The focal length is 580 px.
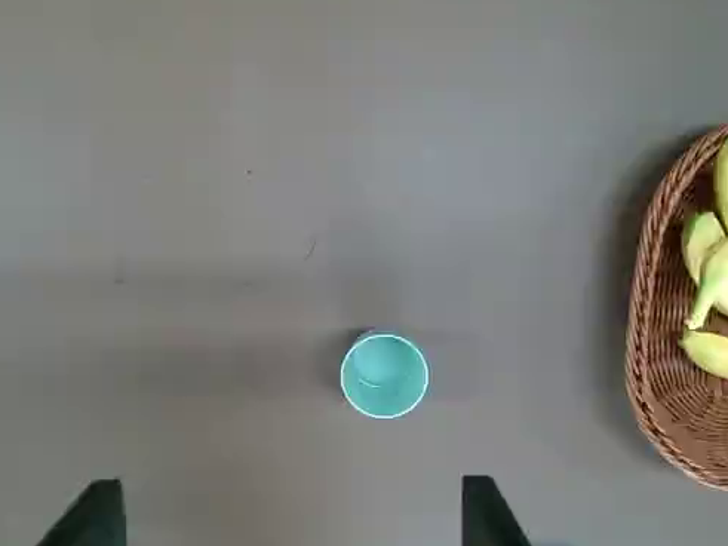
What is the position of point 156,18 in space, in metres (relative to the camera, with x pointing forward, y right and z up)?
(0.552, -0.204, 0.250)

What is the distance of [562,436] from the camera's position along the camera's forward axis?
1.984 feet

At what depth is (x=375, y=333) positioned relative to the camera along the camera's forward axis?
1.866ft

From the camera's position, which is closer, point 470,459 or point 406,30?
point 406,30

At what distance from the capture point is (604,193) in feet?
1.909

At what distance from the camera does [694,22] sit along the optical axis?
1.865 feet

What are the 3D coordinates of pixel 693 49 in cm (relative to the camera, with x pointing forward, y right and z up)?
(57.1, 31.6, 21.5)

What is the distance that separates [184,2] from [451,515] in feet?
1.935

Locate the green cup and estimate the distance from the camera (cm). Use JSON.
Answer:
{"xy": [386, 374], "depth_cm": 57.2}

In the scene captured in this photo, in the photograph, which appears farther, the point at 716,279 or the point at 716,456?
the point at 716,456

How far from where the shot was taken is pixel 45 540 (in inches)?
4.32

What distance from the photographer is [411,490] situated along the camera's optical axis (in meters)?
0.607

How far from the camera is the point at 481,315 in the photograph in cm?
59.0

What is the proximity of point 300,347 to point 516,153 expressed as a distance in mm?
291

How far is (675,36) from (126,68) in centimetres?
53.4

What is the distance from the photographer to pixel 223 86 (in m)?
0.561

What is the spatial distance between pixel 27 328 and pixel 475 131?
50.1cm

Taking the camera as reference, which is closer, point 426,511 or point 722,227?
point 722,227
